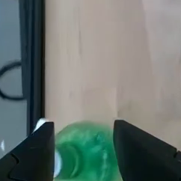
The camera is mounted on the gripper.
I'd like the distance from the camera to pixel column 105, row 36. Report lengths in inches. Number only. 13
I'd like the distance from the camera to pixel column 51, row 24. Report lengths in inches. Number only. 15
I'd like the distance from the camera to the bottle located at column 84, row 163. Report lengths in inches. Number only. 10
